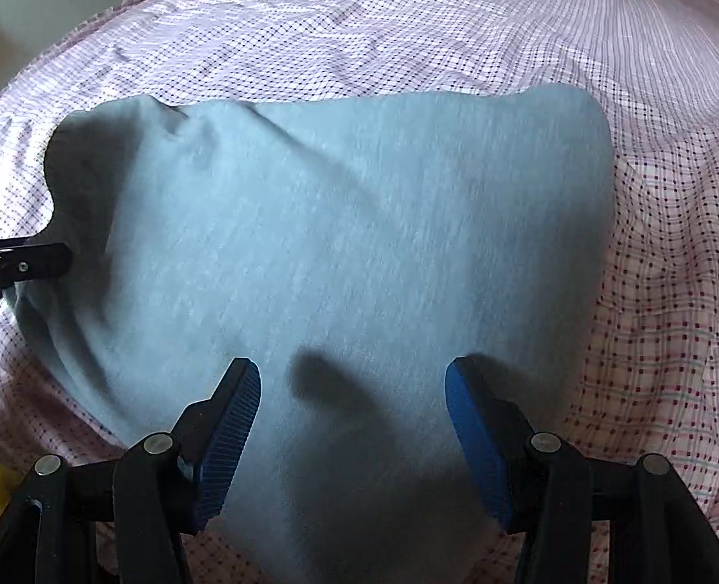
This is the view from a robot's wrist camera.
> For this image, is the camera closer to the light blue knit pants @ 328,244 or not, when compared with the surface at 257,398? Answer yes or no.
No.
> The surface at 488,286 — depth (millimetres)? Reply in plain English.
The surface at 488,286 has a depth from the camera of 125 millimetres.
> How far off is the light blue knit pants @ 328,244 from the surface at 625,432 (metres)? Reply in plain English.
Measured point to point, the surface at 625,432 and the light blue knit pants @ 328,244 are 0.133 metres apart.
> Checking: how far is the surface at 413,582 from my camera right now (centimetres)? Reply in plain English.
From where the picture was taken, the surface at 413,582 is about 9.9 centimetres away.
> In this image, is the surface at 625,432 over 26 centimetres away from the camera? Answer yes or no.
No.
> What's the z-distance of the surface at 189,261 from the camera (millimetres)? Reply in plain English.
In camera coordinates, the surface at 189,261 has a depth of 158 millimetres.
